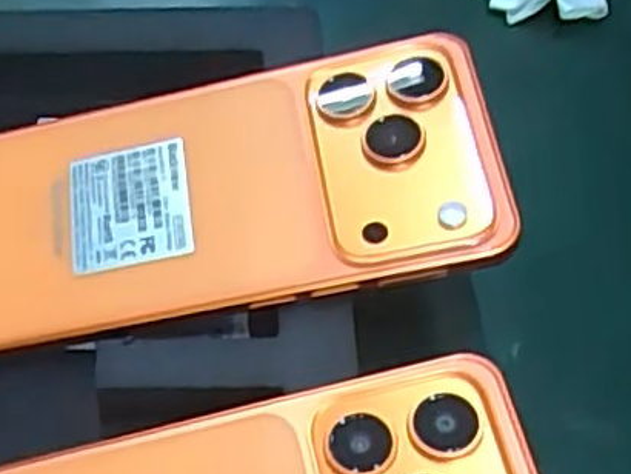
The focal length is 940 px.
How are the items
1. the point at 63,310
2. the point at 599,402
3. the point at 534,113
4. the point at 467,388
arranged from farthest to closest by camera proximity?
1. the point at 534,113
2. the point at 599,402
3. the point at 63,310
4. the point at 467,388

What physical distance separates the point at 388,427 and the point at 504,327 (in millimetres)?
83

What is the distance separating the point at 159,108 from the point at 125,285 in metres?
0.060

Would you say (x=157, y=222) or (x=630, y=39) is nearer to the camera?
(x=157, y=222)

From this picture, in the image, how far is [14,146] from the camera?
11.39 inches

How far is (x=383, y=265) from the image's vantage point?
251 millimetres

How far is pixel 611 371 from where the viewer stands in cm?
28.9

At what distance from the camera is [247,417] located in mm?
235

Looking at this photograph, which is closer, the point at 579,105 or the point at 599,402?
the point at 599,402

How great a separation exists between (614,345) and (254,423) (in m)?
0.121

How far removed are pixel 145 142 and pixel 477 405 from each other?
0.127 m

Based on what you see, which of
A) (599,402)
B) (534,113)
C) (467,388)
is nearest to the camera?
(467,388)

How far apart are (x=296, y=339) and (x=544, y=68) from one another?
15.5 cm

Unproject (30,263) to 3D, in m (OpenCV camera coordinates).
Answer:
(-0.083, 0.008, 0.265)

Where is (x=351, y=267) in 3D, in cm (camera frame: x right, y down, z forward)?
(0.9, 0.8, 25.1)

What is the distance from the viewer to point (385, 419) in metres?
0.228

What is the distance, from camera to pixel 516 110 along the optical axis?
339 millimetres

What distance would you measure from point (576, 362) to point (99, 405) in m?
0.144

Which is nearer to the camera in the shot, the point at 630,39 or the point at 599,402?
the point at 599,402

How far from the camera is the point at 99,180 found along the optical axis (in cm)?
27.6

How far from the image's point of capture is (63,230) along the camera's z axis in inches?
10.58

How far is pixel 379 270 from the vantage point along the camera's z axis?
25.1 cm

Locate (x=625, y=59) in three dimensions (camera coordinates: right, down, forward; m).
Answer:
(0.108, -0.062, 0.354)
